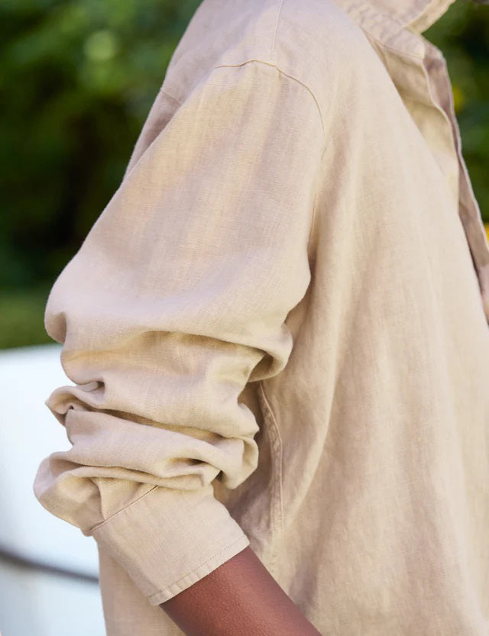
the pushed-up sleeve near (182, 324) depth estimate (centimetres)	85.7
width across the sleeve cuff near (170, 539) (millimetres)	99
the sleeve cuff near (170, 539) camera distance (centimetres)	87.5
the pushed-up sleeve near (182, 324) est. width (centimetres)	17.2
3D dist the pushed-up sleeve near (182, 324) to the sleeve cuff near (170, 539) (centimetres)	15.1
